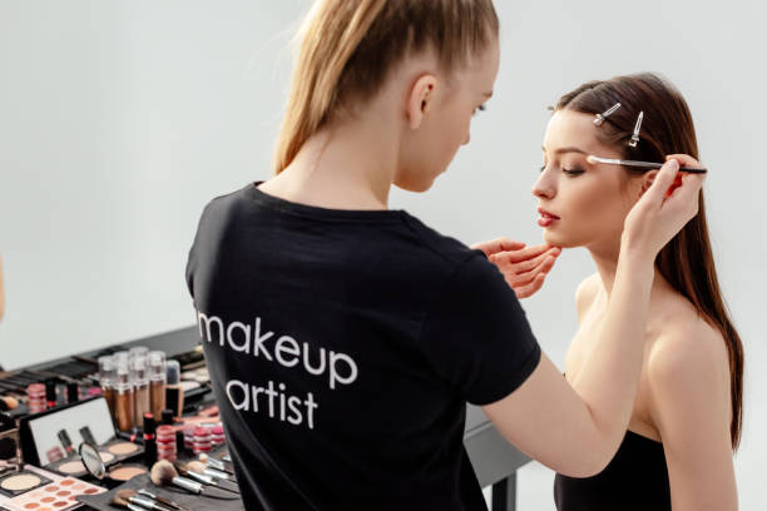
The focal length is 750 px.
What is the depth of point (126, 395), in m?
1.528
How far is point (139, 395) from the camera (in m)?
1.564
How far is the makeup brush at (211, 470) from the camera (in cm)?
129.6
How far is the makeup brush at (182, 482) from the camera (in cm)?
126.6
